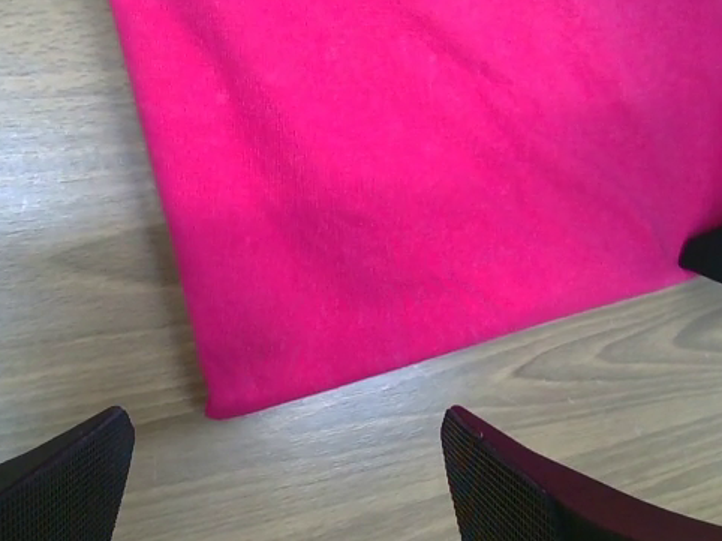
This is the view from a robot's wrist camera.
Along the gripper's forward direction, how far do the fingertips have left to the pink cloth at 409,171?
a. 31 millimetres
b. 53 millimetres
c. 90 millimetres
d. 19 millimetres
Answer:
c
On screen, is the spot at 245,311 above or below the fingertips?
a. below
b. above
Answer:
b
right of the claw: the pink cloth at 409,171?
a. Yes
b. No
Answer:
a
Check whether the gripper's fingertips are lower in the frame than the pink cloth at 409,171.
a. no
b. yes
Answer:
b
